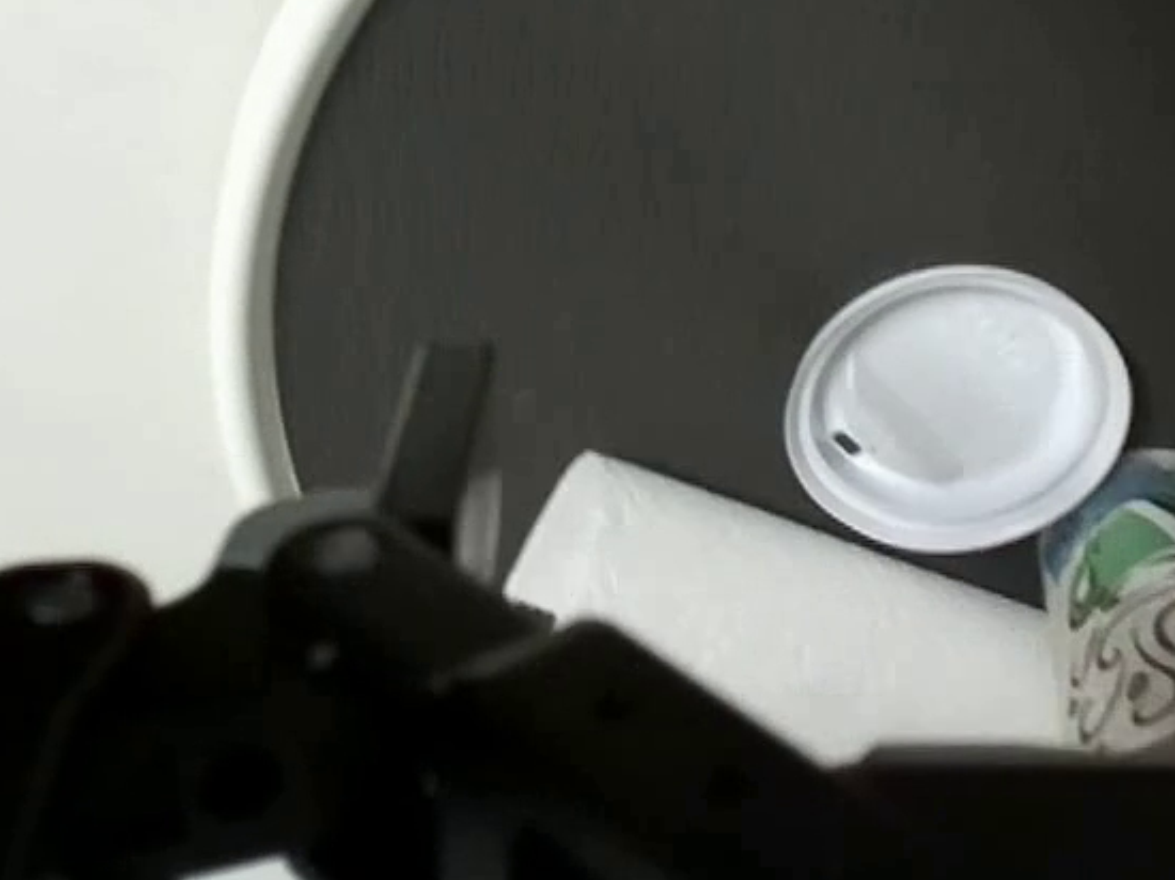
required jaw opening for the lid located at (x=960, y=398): 9 centimeters
